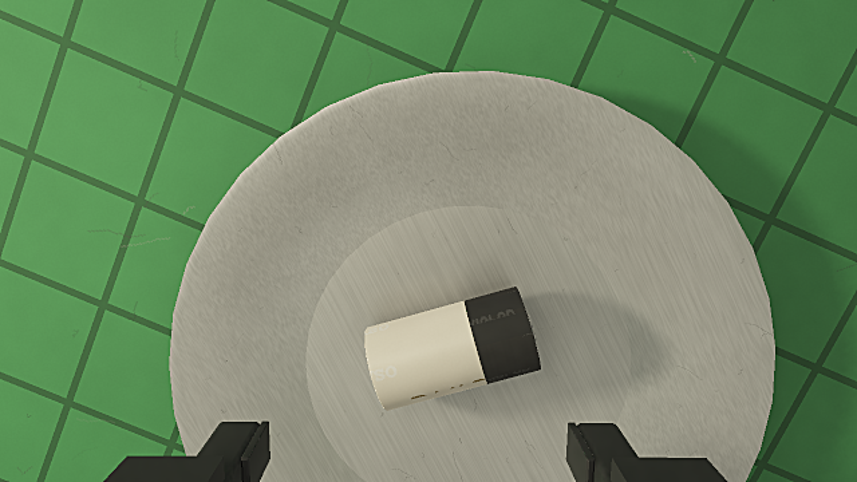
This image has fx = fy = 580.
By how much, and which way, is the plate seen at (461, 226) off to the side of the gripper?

right: 1.7 cm

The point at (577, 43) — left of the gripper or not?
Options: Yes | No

No

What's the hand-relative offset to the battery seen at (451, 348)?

right: 1.2 cm, up: 0.9 cm, forward: 4.8 cm

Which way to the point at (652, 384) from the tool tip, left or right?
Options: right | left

right

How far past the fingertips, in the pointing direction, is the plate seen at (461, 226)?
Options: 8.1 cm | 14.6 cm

8.1 cm

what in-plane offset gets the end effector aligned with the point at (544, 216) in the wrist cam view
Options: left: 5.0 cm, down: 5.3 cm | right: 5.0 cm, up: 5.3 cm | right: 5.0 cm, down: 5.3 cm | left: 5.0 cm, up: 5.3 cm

right: 5.0 cm, up: 5.3 cm

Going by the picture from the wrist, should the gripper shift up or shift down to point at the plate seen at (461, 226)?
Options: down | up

up

